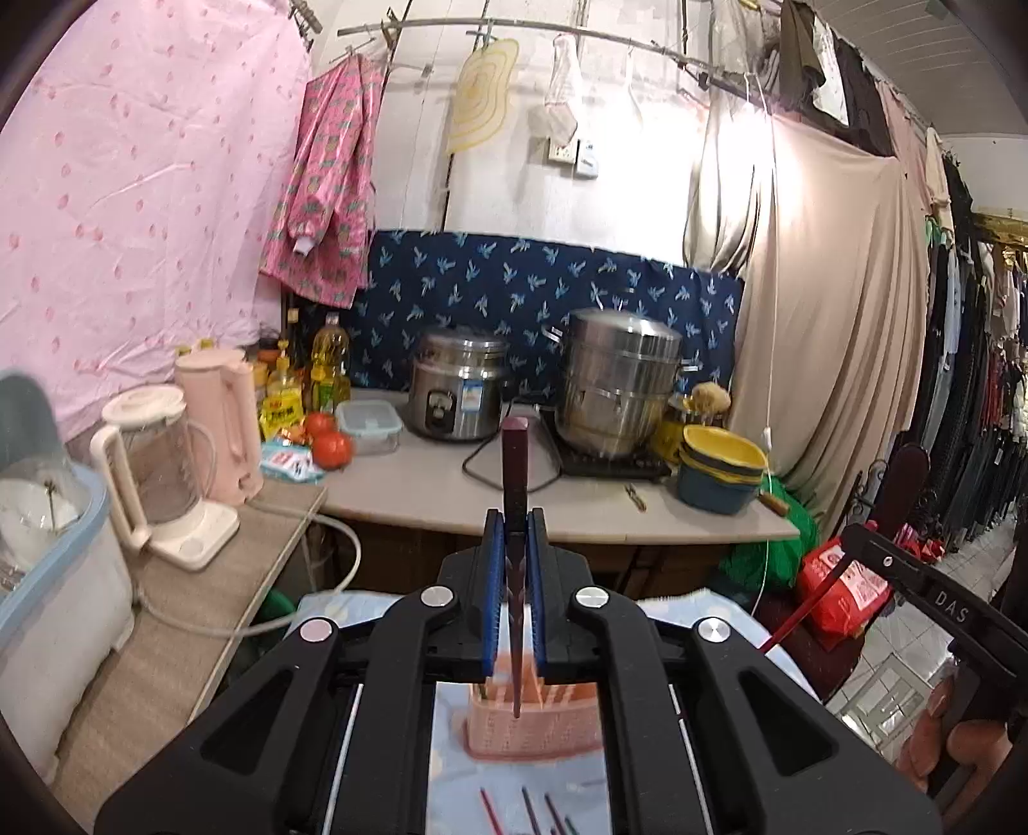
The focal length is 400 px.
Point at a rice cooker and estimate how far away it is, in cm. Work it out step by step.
Pixel: (458, 386)
Edges: (446, 442), (463, 332)
Span in the image = √((463 − 446)² + (442 − 332)²) = 111 px
Actual span ≈ 26.4 cm
Distance from the camera = focal length × actual span ÷ span in the image = 400 × 26.4 ÷ 111 = 95.1 cm
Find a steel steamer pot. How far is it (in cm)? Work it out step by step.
Pixel: (617, 386)
Edges: (603, 460), (629, 312)
Span in the image = √((629 − 603)² + (460 − 312)²) = 150 px
Actual span ≈ 34.3 cm
Distance from the camera = focal length × actual span ÷ span in the image = 400 × 34.3 ÷ 150 = 91.5 cm
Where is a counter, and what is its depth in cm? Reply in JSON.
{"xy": [579, 501], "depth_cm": 80.7}
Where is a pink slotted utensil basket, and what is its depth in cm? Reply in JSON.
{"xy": [532, 732], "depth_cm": 28.0}
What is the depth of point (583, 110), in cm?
100.0
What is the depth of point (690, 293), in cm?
111.0
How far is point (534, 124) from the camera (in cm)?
102.2
